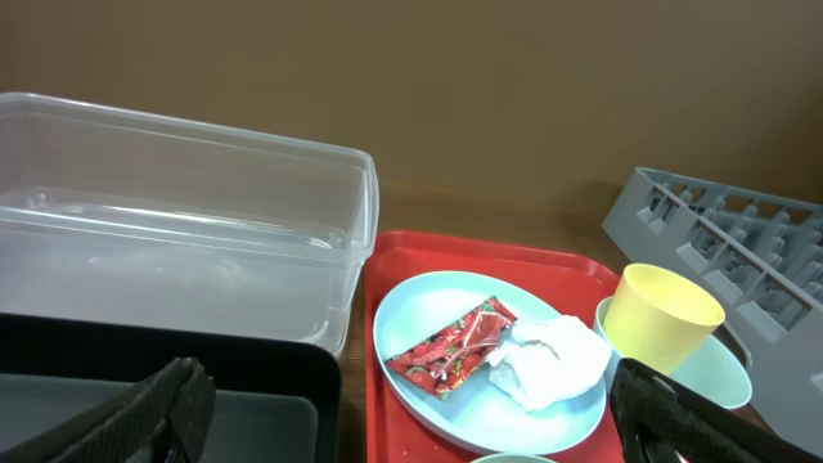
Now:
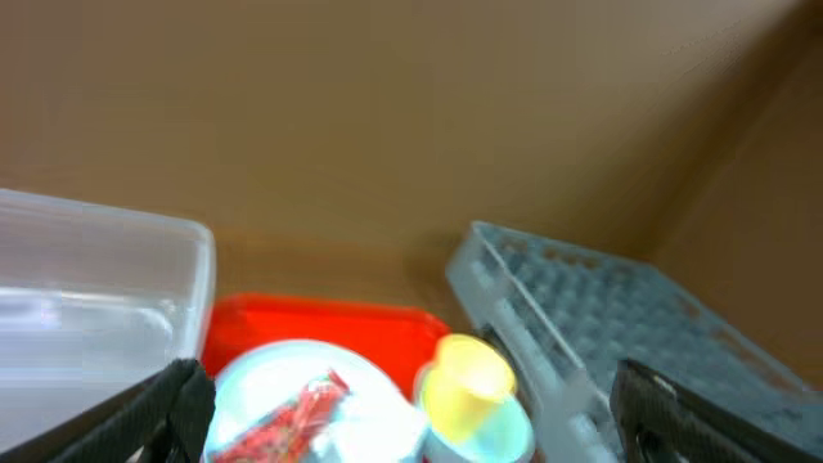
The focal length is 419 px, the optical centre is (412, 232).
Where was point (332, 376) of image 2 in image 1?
[497, 306]
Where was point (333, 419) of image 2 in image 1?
[503, 344]
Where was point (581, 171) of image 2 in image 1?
[781, 99]
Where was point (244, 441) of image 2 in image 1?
[416, 354]
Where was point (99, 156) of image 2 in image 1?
[270, 113]
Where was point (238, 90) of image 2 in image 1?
[387, 35]
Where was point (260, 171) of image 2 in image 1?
[407, 120]
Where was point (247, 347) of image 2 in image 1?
[409, 277]
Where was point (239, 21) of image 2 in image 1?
out of view
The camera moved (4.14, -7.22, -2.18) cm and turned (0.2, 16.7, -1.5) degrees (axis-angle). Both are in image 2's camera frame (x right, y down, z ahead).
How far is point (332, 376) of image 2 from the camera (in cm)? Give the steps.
In image 1: (497, 306)
Lens distortion: small
Corrected for the turn = (497, 306) rotated by (-0.2, -16.7, 1.5) degrees = (372, 307)
Disparity in y = 307 - 376 = -69 px
Pixels from centre = 307 - 232 = 75 px
Depth = (focal length · move down - pixels from centre · move ahead) / disparity = (419 · (-7.22) - 75 · (-2.18)) / (-69) = (-3025.18 - (-163.5)) / (-69) = -2861.68 / (-69) = 41.5 cm
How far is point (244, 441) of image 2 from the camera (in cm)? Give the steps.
In image 1: (416, 354)
Lens distortion: small
Corrected for the turn = (416, 354) rotated by (-0.2, -16.7, 1.5) degrees = (287, 359)
Disparity in y = 359 - 441 = -82 px
Pixels from centre = 359 - 232 = 127 px
Depth = (focal length · move down - pixels from centre · move ahead) / disparity = (419 · (-7.22) - 127 · (-2.18)) / (-82) = (-3025.18 - (-276.86)) / (-82) = -2748.32 / (-82) = 33.5 cm
